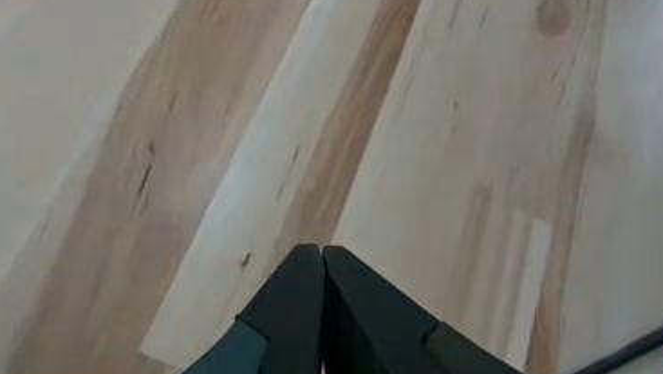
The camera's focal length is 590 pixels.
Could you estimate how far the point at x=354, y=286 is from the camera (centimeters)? It's 8.7 cm away.
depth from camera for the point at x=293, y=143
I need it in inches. It's roughly 8.4 in from the lens.
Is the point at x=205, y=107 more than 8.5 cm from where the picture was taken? yep
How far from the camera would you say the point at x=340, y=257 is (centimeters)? Maybe 10.1 cm.
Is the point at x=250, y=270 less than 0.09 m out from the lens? nope
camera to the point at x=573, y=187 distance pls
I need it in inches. Around 10.4 in.
